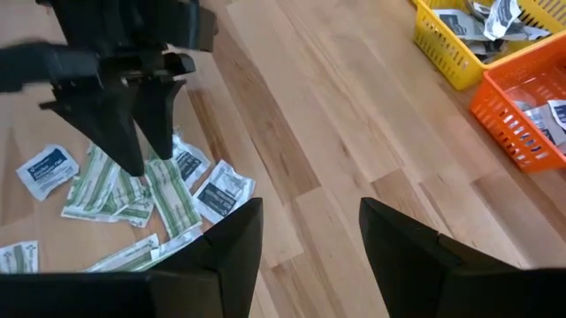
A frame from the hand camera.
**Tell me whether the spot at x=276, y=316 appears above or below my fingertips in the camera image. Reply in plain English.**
In the camera image, the spot at x=276, y=316 is below the fingertips.

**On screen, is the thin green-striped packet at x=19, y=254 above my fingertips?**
No.

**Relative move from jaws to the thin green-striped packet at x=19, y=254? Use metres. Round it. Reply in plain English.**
Head 0.26 m left, 0.12 m down and 0.12 m forward.

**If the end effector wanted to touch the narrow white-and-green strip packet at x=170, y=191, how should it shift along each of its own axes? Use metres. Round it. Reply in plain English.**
The fingertips will meet the narrow white-and-green strip packet at x=170, y=191 after a gripper-frame move of 0.13 m left, 0.08 m down and 0.16 m forward.

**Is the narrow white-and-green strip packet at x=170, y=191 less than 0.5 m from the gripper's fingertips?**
Yes.

